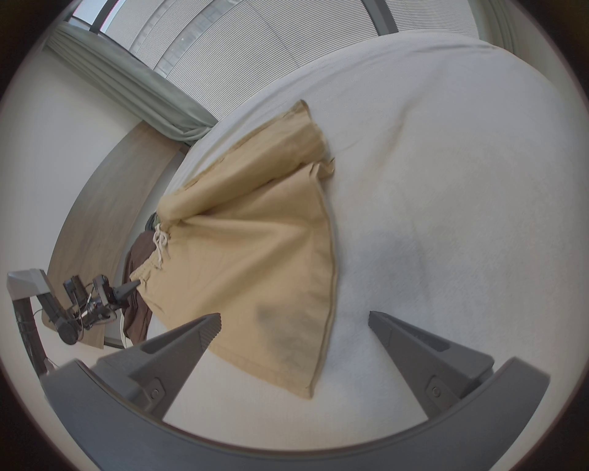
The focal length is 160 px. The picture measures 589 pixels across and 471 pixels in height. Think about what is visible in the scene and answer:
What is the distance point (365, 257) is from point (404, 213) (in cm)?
4.0

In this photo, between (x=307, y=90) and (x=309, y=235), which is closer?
(x=309, y=235)

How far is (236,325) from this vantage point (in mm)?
130

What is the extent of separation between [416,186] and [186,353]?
16.6 centimetres

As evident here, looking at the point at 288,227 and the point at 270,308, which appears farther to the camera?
the point at 288,227

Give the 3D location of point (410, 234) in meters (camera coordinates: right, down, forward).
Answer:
(0.073, -0.001, 0.085)

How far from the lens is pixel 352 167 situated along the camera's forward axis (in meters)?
0.131

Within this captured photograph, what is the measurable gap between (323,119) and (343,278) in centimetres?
21.3

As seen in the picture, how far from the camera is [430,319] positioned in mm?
62

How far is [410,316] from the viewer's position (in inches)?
2.70

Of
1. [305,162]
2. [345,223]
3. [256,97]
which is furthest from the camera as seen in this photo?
[256,97]

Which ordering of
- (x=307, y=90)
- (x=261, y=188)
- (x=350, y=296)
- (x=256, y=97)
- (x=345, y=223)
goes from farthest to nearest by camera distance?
(x=256, y=97), (x=307, y=90), (x=261, y=188), (x=345, y=223), (x=350, y=296)

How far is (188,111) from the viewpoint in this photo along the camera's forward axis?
0.801m

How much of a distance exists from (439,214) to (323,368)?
0.396 ft

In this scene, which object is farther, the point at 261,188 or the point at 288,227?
the point at 261,188

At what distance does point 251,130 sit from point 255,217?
0.311 meters

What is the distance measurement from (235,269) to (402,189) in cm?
16.5

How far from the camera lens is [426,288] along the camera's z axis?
2.73 inches

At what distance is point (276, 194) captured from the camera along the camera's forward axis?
0.457 feet

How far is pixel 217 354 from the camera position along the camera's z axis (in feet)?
0.419

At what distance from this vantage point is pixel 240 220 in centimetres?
17.4

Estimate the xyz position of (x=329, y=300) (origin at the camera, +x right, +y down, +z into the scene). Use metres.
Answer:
(0.023, 0.042, 0.097)

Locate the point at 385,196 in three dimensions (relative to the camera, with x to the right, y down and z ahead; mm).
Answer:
(67, -29, 104)
